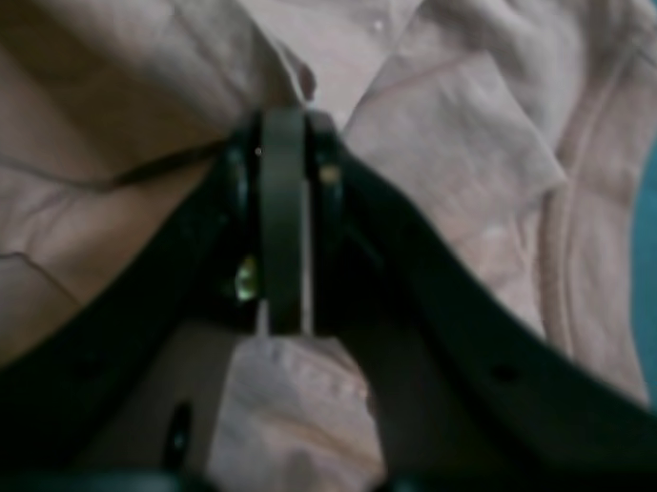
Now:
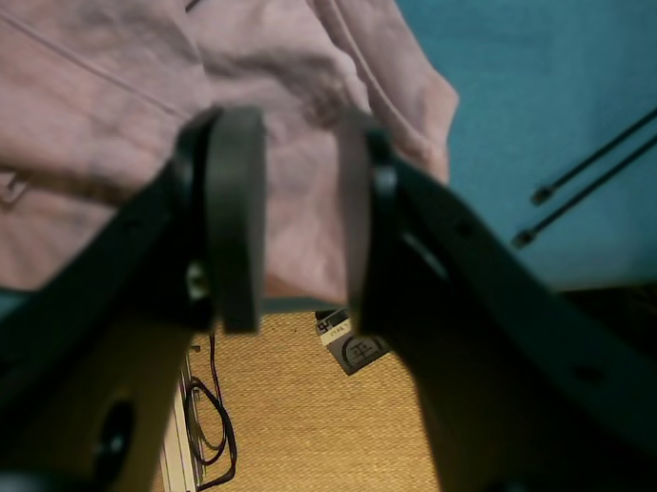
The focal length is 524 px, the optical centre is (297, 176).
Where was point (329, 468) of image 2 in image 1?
out of view
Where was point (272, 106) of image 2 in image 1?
hidden
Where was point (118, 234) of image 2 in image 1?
on the gripper
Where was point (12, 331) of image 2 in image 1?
on the gripper
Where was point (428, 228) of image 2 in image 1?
on the gripper
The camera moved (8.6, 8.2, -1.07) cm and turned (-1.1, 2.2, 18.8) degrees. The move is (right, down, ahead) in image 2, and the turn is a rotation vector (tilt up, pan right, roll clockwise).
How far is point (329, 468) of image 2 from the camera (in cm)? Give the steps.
Match in image 1: out of view, so can't triangulate
Depth ≈ 94.9 cm
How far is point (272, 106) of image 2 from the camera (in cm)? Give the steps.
Match in image 1: hidden, so can't triangulate
Depth ≈ 20.4 cm
